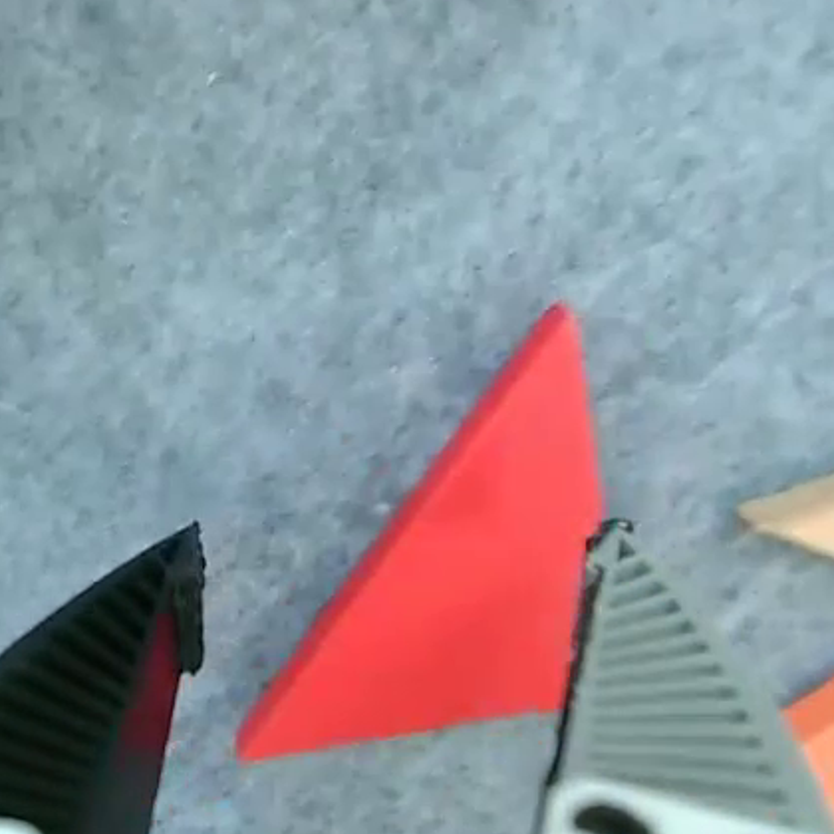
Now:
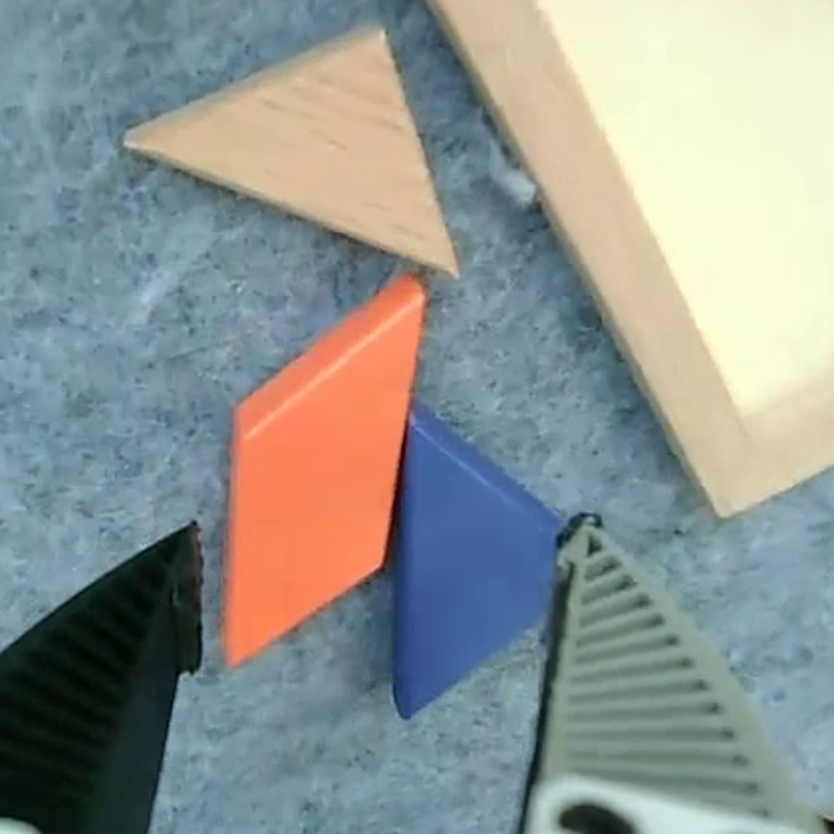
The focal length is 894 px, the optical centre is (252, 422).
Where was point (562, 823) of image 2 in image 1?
on the gripper
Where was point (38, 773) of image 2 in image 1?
on the gripper
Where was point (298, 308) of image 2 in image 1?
out of view
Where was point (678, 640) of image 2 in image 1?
on the gripper
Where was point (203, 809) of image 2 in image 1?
out of view
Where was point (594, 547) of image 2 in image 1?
on the gripper
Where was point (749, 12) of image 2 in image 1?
out of view
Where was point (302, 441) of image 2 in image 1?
out of view
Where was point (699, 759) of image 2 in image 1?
on the gripper
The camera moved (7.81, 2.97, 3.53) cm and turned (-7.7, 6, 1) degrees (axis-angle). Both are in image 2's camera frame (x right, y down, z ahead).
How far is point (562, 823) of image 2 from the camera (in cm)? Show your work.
Match in image 1: it moves with the camera, so can't triangulate
Depth by eye ≈ 7.3 cm
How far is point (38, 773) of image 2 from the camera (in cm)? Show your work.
Match in image 1: it moves with the camera, so can't triangulate
Depth by eye ≈ 8.5 cm
